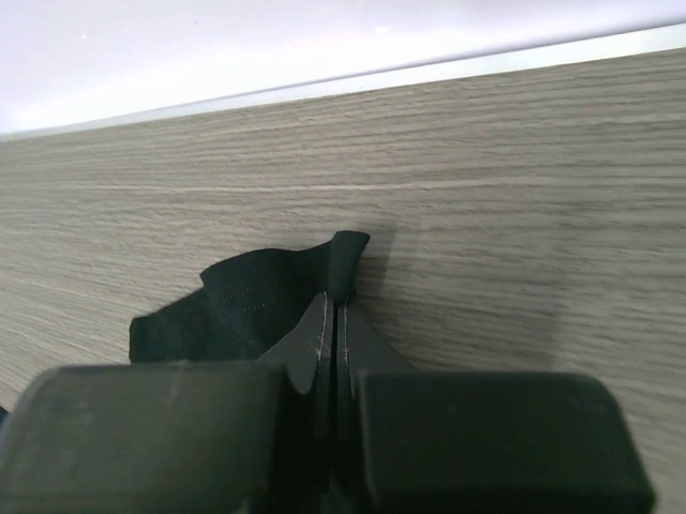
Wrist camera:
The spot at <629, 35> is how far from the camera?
12.0cm
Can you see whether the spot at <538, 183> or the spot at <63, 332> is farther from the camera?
the spot at <63, 332>
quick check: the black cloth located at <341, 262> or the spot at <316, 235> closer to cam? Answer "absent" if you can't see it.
the black cloth located at <341, 262>
